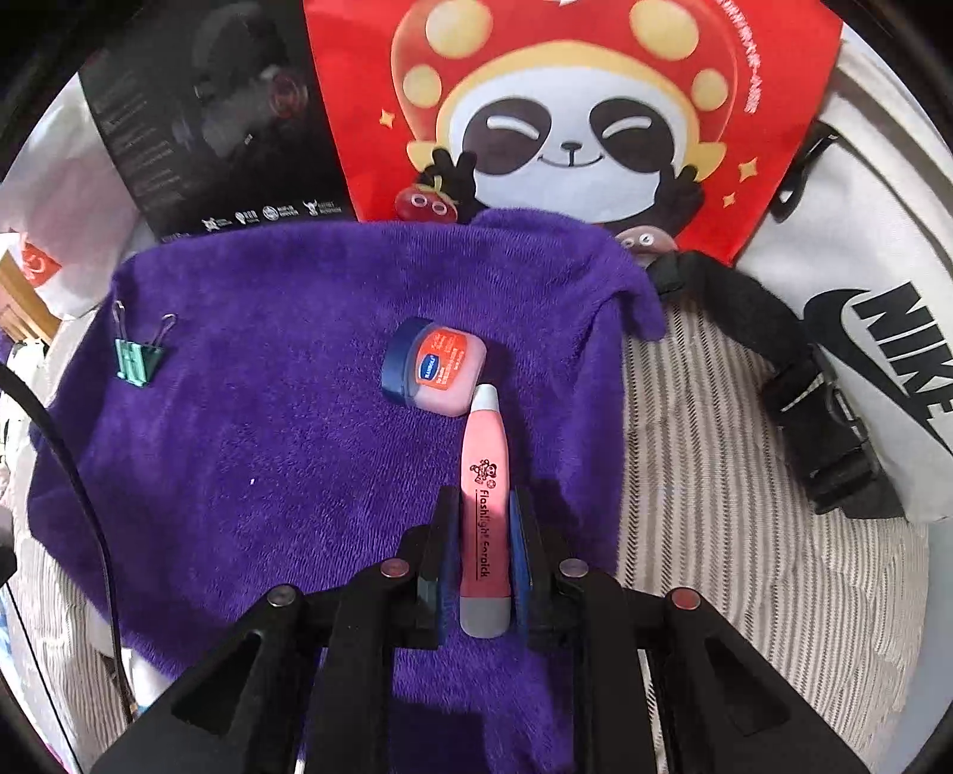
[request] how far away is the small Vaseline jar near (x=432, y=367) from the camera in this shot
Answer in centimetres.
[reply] 13.2
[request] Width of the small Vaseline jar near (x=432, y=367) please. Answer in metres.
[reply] 0.036
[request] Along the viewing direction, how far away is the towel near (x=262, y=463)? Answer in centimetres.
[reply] 13.5
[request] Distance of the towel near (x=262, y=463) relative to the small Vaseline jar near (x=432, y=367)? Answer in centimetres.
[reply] 8.5
